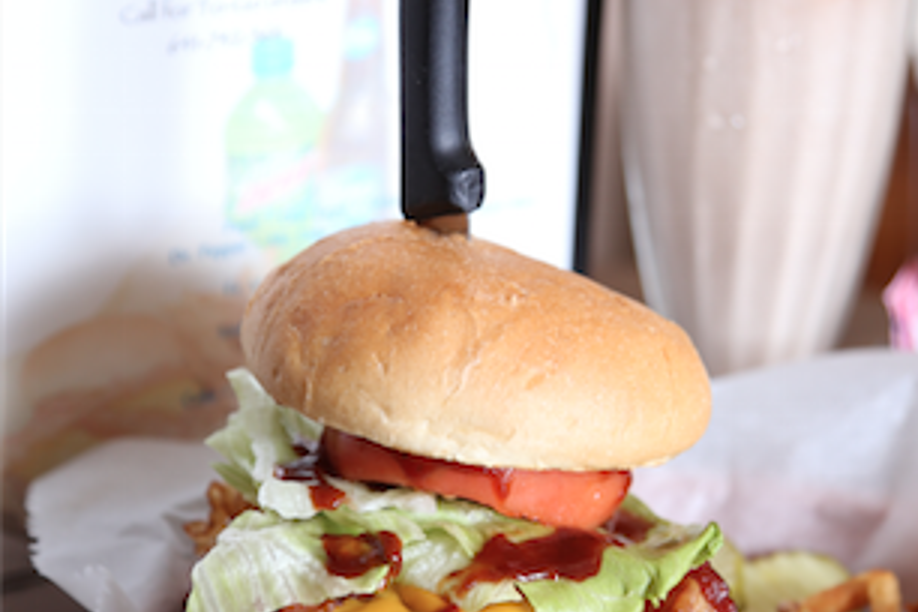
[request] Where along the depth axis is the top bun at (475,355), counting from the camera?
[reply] 54.4 cm.
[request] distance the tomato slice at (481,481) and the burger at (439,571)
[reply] 2.5 cm.
